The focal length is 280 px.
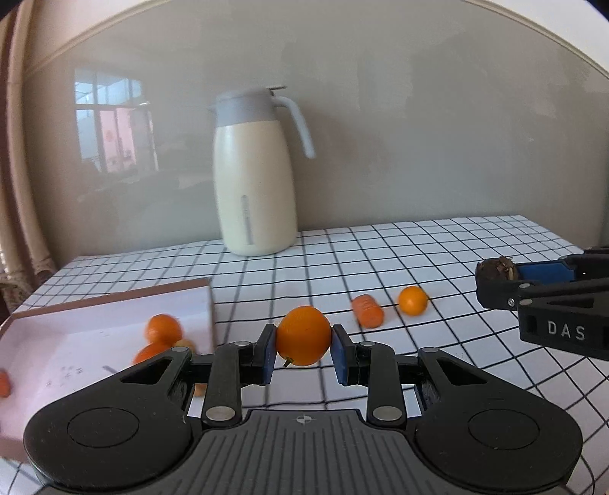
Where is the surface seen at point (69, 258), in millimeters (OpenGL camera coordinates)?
(-621, 12, -562)

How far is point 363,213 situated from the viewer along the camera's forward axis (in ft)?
1.877

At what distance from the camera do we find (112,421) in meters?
0.048

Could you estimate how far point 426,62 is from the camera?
43.9 cm

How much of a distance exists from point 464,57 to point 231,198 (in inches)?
22.95

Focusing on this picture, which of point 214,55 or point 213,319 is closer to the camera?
point 213,319

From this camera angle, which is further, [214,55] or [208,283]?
[214,55]

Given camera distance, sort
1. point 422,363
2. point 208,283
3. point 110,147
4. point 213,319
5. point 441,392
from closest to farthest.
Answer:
point 441,392, point 422,363, point 213,319, point 208,283, point 110,147

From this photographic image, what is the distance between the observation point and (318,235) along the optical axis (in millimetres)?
537

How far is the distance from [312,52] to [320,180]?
0.261m

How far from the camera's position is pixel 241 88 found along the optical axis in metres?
0.455

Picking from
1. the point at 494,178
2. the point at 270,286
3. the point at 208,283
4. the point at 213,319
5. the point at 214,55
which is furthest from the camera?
the point at 494,178

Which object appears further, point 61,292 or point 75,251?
point 75,251

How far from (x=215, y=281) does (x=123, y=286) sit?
17.1cm

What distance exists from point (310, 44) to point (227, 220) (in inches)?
14.63

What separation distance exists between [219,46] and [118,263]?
1.571 ft

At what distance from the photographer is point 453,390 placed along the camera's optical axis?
6.5 cm

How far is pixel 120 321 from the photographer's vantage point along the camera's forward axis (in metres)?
0.297

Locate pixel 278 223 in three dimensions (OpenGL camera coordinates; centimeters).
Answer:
(-4.2, 6.4, -45.8)

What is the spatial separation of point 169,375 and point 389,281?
33.2 centimetres

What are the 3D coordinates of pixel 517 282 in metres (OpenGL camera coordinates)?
(0.129, -0.012, -0.137)

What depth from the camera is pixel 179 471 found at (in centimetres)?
3.9

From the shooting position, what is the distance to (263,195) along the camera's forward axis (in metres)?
0.428
